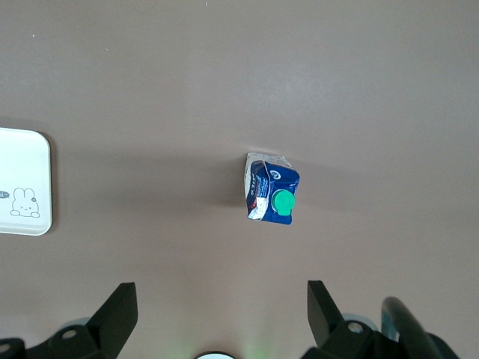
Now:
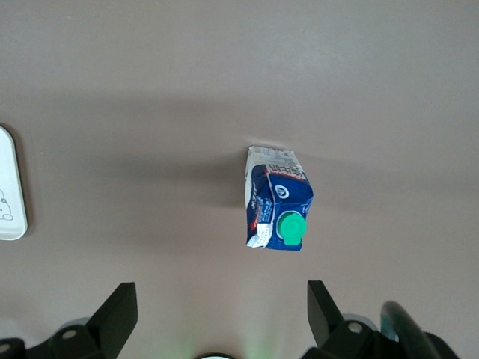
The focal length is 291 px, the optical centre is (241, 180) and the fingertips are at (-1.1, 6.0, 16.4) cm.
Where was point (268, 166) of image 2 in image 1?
[264, 161]
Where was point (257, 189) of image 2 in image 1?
[255, 173]
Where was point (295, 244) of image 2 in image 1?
[286, 214]
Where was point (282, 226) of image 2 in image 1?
[276, 200]
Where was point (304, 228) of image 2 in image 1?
[293, 202]
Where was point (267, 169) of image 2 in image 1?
[263, 161]
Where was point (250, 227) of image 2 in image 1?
[250, 207]
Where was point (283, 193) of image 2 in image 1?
[277, 175]
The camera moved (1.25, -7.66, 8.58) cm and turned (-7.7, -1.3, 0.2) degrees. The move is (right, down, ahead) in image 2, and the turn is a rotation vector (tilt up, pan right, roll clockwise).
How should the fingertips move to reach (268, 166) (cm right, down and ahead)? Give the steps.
In image 1: (264, 161)
Lens distortion: small
With the camera's turn undone = (264, 161) rotated by (7.7, 1.3, -0.2) degrees = (271, 121)
Parallax in y = 121 - 166 = -45 px
Pixels from centre = 121 - 180 = -59 px
Depth = (focal length * move down - pixels from centre * move ahead) / parallax = (291 * (-7.66) - (-59) * 8.58) / (-45) = (-2229.06 - (-506.22)) / (-45) = -1722.84 / (-45) = 38.3 cm
Right of the camera = (x - centre x) * depth / focal length = (268 - 241) * 38.3 / 291 = 3.6 cm
Down from the camera = (y - centre y) * depth / focal length = (166 - 180) * 38.3 / 291 = -1.8 cm
Offset = (right, down, depth) - fingertips = (3.6, -1.8, 38.3) - (-1.1, 6.0, 16.4) = (4.7, -7.8, 21.9) cm
Is that point where the fingertips would close? no
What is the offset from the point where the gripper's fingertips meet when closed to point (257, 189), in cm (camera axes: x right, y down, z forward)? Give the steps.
In image 1: (255, 173)
Lens distortion: small
With the camera's turn undone = (255, 173) rotated by (7.7, 1.3, -0.2) degrees = (262, 133)
Parallax in y = 133 - 189 = -56 px
Pixels from centre = 133 - 180 = -47 px
Depth = (focal length * move down - pixels from centre * move ahead) / parallax = (291 * (-7.66) - (-47) * 8.58) / (-56) = (-2229.06 - (-403.26)) / (-56) = -1825.8 / (-56) = 32.6 cm
Right of the camera = (x - centre x) * depth / focal length = (257 - 241) * 32.6 / 291 = 1.8 cm
Down from the camera = (y - centre y) * depth / focal length = (189 - 180) * 32.6 / 291 = 1.0 cm
Offset = (right, down, depth) - fingertips = (1.8, 1.0, 32.6) - (-1.1, 6.0, 16.4) = (2.9, -5.0, 16.2) cm
Is that point where the fingertips would close? no
